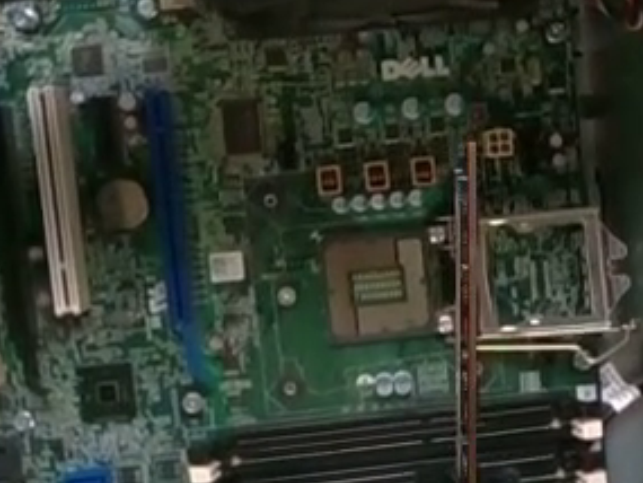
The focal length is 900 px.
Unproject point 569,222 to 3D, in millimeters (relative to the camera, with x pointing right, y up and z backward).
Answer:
(94, 7, -330)

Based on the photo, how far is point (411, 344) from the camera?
1.165 ft

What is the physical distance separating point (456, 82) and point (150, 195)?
0.127 metres

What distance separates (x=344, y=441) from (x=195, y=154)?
0.414 ft

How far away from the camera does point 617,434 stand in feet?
1.198

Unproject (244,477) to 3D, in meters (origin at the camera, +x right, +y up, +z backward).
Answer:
(-0.029, -0.092, -0.356)

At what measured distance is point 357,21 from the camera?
0.288 metres

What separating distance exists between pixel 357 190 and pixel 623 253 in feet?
0.342

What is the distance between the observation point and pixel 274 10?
0.250 metres

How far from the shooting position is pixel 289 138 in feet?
1.146

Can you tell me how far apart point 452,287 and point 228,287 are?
88mm

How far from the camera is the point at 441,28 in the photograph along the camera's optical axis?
343mm

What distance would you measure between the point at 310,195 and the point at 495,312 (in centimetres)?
8.6

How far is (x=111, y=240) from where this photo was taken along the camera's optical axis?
0.355 metres

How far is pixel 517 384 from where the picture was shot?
35.5 cm

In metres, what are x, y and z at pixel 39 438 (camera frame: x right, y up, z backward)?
(-0.110, -0.077, -0.363)

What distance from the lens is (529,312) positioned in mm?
350

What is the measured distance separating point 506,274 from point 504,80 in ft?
0.251
